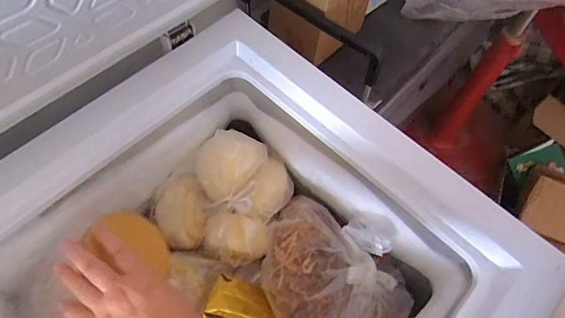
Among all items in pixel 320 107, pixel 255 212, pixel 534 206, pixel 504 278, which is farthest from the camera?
pixel 534 206

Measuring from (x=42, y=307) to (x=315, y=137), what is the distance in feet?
1.244

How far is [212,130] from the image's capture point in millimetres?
602

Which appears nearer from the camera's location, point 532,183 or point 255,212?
point 255,212

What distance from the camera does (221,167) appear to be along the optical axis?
21.88 inches

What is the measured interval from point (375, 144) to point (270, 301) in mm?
245

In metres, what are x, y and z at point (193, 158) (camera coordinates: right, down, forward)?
(-0.138, -0.001, 0.606)

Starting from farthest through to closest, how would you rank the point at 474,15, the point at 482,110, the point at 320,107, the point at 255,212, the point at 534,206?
1. the point at 482,110
2. the point at 534,206
3. the point at 474,15
4. the point at 255,212
5. the point at 320,107

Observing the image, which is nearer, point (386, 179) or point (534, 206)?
point (386, 179)

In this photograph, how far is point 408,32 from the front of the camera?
0.868 metres

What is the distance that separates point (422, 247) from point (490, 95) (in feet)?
4.084

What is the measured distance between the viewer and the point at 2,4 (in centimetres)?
25.8

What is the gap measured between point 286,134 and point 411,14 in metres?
0.447

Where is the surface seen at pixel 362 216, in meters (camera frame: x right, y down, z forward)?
(0.108, 0.078, 0.532)

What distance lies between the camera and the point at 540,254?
1.379 ft

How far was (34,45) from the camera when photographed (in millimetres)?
316

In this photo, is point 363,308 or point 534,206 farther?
point 534,206

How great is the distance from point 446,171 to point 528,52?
1.116 meters

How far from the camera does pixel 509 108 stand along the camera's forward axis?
1.506 metres

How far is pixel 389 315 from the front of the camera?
53.2 cm

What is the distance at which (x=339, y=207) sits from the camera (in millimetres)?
576

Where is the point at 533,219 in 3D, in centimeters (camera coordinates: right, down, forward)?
(80.0, 19.4, 124.4)

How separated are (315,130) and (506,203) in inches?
43.94
